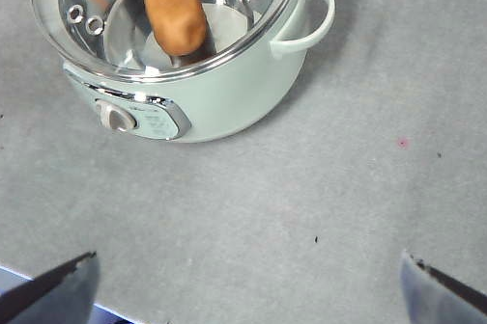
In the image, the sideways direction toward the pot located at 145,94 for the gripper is left.
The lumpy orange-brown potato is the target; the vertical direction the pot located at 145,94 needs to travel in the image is up.
